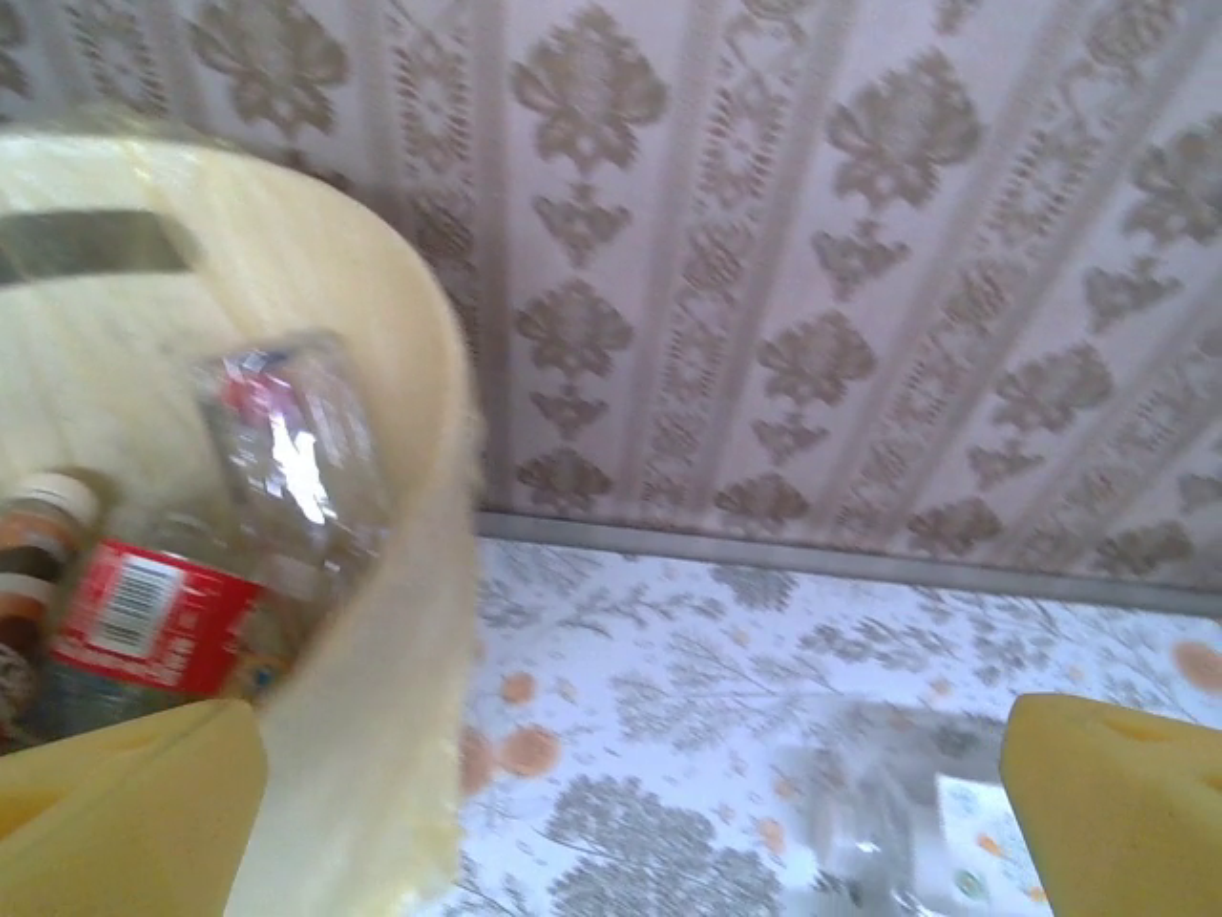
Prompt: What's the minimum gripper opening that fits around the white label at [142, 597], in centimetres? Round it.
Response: approximately 2 centimetres

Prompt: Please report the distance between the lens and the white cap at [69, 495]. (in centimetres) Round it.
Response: approximately 33 centimetres

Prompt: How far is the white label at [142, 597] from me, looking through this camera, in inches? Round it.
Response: approximately 11 inches

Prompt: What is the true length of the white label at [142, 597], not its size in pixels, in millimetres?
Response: approximately 34 millimetres

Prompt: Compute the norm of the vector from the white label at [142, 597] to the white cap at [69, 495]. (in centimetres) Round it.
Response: approximately 9 centimetres

